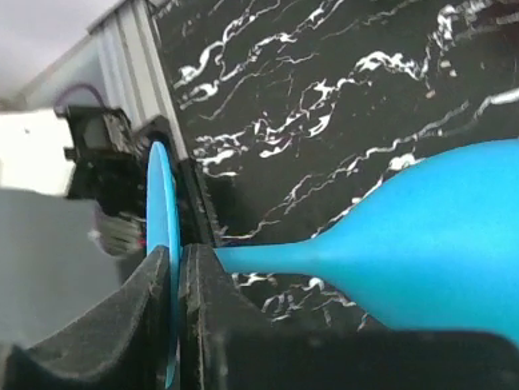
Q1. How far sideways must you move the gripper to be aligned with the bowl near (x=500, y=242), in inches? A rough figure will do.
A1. 4 in right

